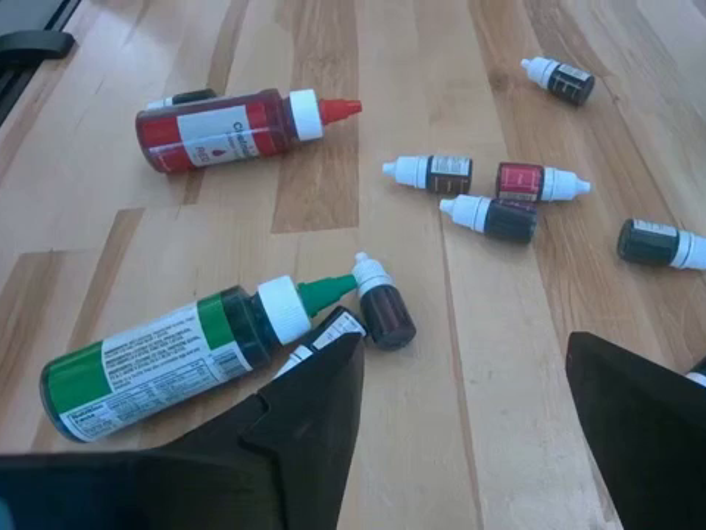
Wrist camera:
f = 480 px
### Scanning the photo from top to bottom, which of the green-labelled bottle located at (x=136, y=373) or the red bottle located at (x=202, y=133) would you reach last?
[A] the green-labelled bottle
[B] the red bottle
[A]

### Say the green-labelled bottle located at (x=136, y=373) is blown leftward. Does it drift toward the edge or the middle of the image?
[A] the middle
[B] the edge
[B]

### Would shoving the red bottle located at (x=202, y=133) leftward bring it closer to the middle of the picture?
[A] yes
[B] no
[B]

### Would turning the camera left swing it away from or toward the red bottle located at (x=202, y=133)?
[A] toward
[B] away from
[A]

